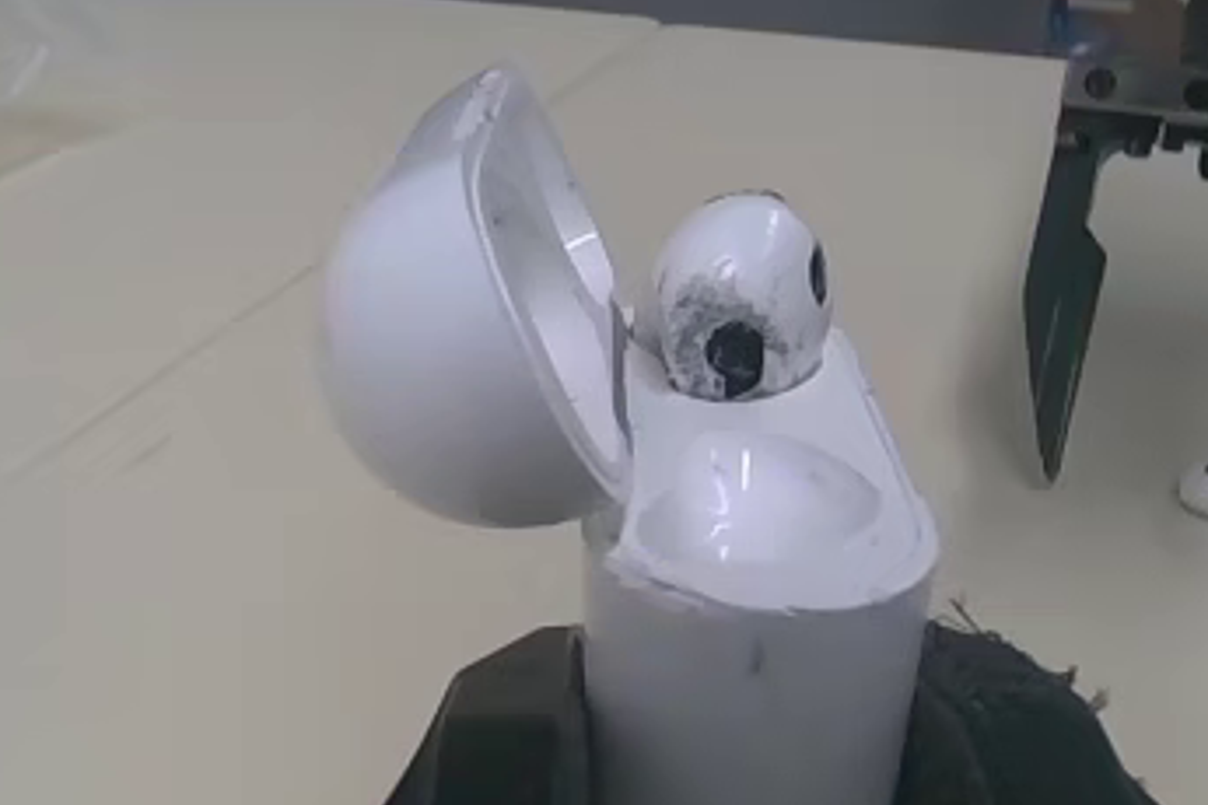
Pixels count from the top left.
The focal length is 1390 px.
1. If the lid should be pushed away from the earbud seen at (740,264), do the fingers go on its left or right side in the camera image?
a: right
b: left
a
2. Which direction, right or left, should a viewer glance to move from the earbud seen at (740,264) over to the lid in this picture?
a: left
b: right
a
